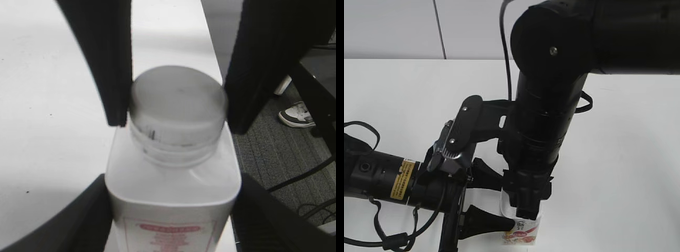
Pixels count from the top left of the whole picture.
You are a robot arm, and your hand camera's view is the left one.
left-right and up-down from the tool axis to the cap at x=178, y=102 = Right 0.1 centimetres, then up 4.7 centimetres.
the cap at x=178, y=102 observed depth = 9.5 centimetres.
